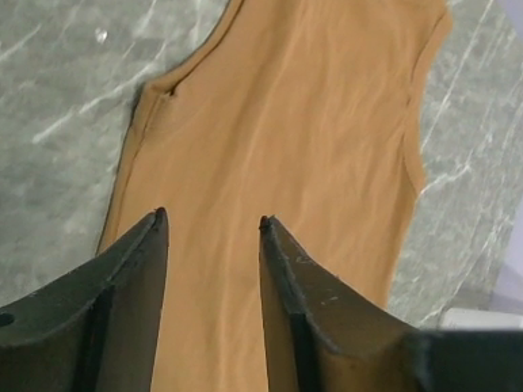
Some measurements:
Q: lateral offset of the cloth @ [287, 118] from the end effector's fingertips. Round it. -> right: 4 cm
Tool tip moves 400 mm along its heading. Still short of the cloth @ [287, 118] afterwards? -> nope
